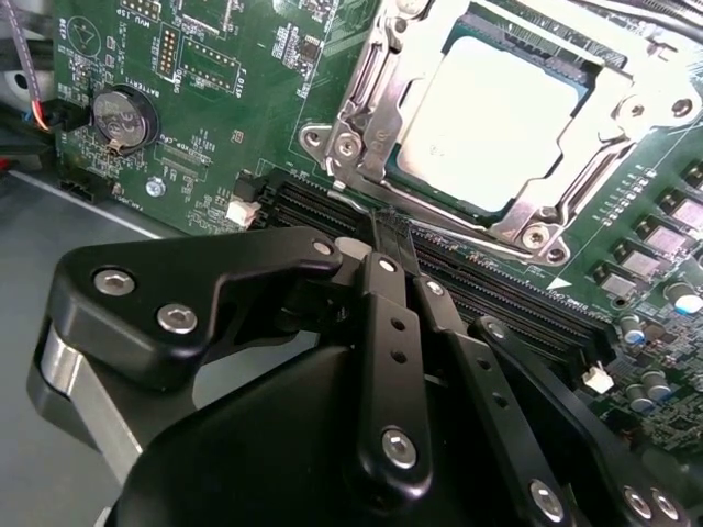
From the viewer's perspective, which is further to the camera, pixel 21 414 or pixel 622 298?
pixel 622 298

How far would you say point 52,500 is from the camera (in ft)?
0.336

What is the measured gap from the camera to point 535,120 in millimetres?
124

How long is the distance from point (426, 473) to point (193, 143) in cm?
13.9

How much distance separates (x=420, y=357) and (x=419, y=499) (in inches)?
1.18

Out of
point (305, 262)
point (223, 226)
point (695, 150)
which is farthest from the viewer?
point (223, 226)

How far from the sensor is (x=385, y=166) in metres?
0.142

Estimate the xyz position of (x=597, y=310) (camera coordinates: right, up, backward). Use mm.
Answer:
(93, -19, -162)

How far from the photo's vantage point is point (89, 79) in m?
0.154

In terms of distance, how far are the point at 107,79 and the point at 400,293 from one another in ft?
0.424

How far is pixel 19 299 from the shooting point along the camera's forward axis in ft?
0.447

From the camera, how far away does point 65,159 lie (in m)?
0.176

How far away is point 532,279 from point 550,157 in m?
0.049

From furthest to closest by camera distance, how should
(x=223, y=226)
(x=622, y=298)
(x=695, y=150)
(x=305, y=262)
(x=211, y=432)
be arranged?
(x=223, y=226) > (x=622, y=298) > (x=695, y=150) > (x=305, y=262) > (x=211, y=432)

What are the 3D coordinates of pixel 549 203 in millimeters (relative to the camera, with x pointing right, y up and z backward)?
(64, 18, -138)

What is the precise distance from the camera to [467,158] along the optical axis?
0.133 meters

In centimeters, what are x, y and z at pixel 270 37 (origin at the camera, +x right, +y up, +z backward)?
(-2.5, 6.9, -13.4)

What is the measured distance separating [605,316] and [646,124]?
73 millimetres

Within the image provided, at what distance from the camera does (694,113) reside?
120 mm

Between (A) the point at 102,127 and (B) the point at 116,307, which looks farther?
(A) the point at 102,127

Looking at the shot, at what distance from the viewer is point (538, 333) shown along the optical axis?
0.168 meters

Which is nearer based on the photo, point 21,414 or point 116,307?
point 116,307

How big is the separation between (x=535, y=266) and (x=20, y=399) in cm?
16.5
